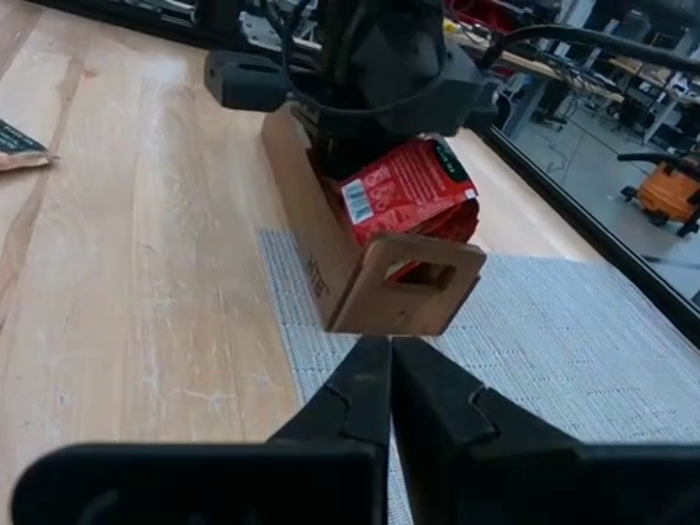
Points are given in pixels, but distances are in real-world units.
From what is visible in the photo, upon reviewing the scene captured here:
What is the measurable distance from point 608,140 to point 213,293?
218.09 inches

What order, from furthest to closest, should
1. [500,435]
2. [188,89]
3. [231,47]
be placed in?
[231,47] → [188,89] → [500,435]

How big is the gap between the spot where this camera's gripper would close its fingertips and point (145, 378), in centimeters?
13.3

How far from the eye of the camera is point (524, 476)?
0.147 feet

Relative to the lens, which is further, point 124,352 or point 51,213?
point 51,213

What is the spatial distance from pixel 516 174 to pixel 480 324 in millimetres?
347

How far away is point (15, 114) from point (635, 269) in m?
0.534

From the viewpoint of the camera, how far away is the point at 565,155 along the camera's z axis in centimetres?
411.5

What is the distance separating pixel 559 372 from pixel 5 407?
0.974ft

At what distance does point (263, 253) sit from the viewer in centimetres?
29.3

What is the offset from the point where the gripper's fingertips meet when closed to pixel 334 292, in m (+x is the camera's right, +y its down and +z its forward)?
(-0.017, -0.003, 0.145)

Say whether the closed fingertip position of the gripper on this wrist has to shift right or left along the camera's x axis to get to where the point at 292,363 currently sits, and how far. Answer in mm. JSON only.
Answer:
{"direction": "left", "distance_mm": 37}

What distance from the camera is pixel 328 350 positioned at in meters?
0.248

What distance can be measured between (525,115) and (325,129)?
10.317 ft

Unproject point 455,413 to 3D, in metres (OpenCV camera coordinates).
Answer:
(0.015, 0.021, 0.067)

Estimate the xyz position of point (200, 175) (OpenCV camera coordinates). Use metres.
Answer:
(-0.107, -0.062, 0.336)

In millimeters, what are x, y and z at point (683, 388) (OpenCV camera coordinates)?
(244, 92, 346)

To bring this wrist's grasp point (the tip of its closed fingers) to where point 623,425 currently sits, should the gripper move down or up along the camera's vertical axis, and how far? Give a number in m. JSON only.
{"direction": "down", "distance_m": 0.080}

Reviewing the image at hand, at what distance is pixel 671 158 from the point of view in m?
3.538

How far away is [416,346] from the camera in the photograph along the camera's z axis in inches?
3.73

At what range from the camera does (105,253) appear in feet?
0.803

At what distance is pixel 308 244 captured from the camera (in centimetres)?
29.4

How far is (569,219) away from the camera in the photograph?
52.9 centimetres

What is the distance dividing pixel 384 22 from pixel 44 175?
8.42 inches

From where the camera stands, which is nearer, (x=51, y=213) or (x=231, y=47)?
(x=51, y=213)

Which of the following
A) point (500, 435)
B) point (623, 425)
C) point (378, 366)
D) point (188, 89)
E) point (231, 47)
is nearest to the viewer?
point (500, 435)
